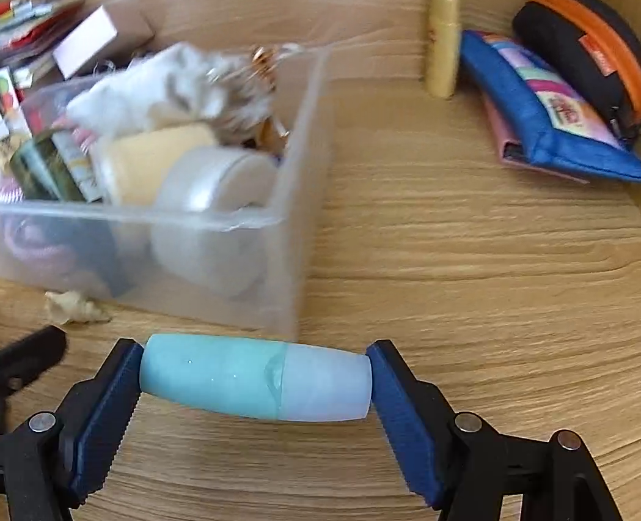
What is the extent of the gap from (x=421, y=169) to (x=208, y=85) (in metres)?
0.15

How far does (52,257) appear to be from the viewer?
0.500 ft

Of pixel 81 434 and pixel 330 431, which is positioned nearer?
pixel 81 434

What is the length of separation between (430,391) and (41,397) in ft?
0.58

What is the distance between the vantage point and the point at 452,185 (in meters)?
0.24

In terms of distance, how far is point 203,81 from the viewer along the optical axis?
0.17m

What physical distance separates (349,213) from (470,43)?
210 mm

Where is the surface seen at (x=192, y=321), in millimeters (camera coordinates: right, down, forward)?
(-62, 31, 178)

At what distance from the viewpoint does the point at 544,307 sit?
0.18 meters

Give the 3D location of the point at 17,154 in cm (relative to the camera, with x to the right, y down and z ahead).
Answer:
(-15.2, -5.5, 14.2)

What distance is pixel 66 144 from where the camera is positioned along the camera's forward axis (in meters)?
0.15

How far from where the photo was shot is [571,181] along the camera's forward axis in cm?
24.7

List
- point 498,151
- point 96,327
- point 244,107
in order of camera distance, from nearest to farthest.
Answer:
point 96,327 < point 244,107 < point 498,151

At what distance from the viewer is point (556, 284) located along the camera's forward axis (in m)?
0.19

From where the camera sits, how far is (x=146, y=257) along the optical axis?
0.446 ft

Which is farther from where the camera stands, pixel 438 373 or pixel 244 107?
pixel 244 107

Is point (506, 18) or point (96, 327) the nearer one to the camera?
point (96, 327)

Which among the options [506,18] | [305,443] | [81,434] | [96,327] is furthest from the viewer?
[506,18]

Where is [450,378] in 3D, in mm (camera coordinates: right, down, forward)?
(59, 51, 156)

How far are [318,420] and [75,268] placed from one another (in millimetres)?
136

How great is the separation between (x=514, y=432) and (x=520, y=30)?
1.054 ft

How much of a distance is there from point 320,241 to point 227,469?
12.9cm

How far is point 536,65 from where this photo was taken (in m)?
0.23
